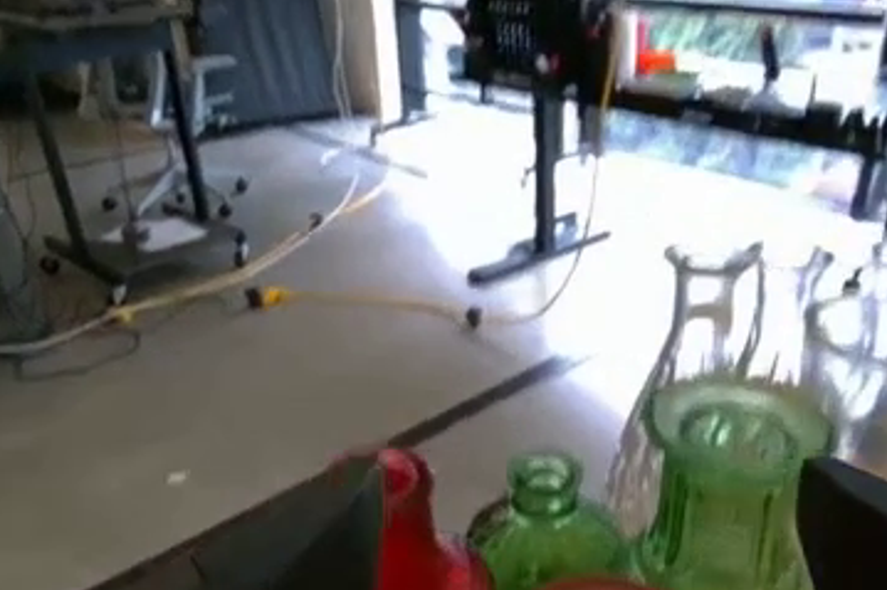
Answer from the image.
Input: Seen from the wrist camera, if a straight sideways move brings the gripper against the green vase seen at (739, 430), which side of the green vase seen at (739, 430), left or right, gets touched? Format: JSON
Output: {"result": "left"}
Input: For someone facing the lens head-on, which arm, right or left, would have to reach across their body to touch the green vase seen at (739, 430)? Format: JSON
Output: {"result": "right"}
